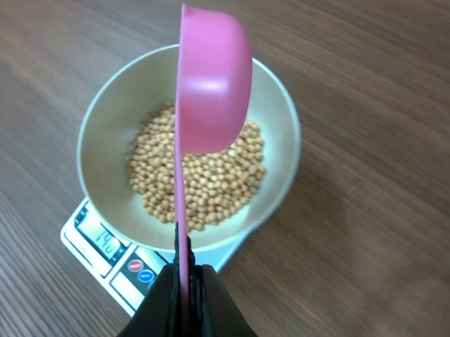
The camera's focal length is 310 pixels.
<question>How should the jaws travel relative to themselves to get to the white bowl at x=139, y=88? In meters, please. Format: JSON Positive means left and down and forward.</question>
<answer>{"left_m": 0.046, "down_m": -0.023, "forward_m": 0.208}</answer>
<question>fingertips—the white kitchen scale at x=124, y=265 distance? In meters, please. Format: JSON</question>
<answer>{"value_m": 0.215}</answer>
